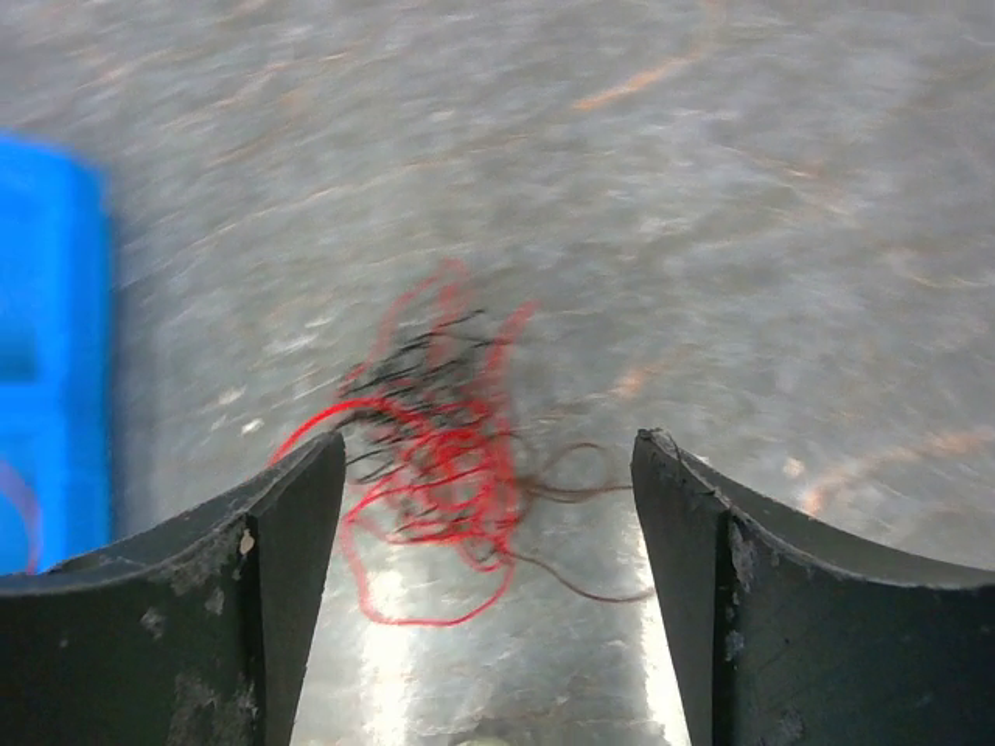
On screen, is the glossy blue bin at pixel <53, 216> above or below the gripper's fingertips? above
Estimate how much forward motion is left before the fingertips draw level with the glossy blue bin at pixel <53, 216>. about 217 mm
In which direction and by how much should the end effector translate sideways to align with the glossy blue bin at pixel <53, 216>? left 253 mm
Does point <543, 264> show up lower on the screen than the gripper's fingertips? no
